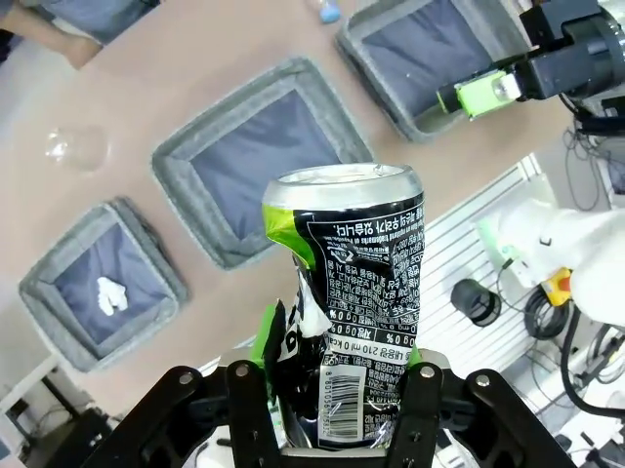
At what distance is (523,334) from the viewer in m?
0.817

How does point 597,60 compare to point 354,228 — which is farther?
point 597,60

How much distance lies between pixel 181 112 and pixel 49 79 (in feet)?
1.032

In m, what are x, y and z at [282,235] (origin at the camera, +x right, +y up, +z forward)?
(-0.009, 0.001, 0.099)

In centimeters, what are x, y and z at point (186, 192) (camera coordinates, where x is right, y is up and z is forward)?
(-21.0, 7.8, 54.2)

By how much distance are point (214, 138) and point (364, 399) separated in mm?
514

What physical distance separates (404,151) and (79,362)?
0.709m

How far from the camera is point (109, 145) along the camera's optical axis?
533 mm

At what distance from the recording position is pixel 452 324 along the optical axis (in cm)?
79.5

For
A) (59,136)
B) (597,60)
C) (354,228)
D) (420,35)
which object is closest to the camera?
(354,228)

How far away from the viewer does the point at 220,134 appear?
53.8 cm

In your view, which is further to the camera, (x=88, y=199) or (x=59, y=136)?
(x=88, y=199)

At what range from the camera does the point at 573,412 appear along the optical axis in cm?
73.7

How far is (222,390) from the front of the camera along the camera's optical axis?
0.333 feet

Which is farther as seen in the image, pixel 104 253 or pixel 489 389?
pixel 104 253

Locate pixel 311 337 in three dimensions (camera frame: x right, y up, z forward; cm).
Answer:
(-0.2, -3.1, 10.9)

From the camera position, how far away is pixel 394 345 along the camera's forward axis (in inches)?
4.13

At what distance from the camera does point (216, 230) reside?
558mm

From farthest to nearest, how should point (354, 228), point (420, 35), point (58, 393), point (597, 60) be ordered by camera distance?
point (58, 393), point (420, 35), point (597, 60), point (354, 228)

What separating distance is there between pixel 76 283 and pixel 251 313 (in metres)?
0.350

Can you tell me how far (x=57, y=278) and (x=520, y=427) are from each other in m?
0.742

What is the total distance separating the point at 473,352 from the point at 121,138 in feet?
2.996

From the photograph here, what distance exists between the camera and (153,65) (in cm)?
51.2
